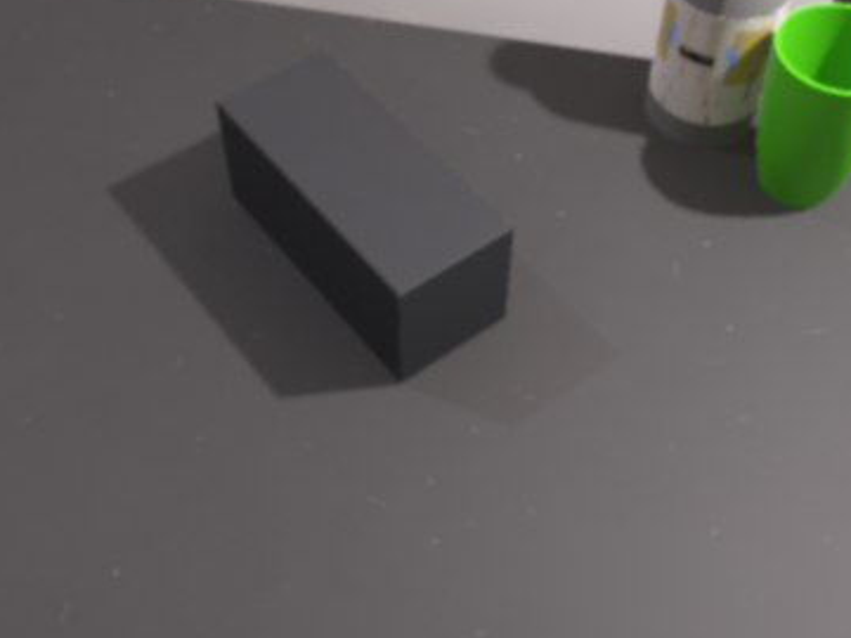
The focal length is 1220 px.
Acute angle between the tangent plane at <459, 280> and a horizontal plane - 90 deg
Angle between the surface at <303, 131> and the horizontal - 0 deg
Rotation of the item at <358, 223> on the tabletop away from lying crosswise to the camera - 53 deg
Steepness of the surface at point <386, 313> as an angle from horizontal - 90 deg
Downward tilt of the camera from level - 54 deg
